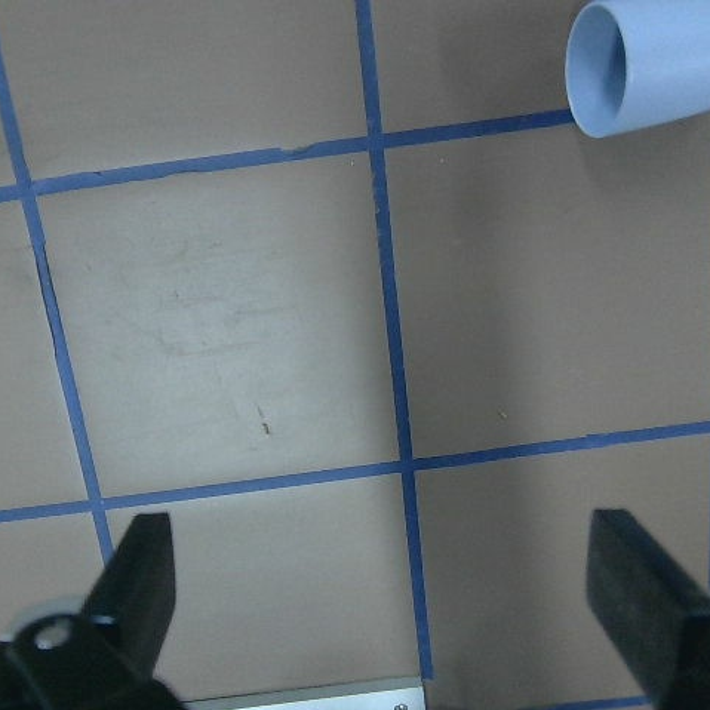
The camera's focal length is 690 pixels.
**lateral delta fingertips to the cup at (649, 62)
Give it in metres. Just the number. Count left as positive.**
-0.161

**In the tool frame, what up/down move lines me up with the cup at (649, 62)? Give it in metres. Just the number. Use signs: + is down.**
-0.150

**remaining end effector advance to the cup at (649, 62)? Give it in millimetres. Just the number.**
268

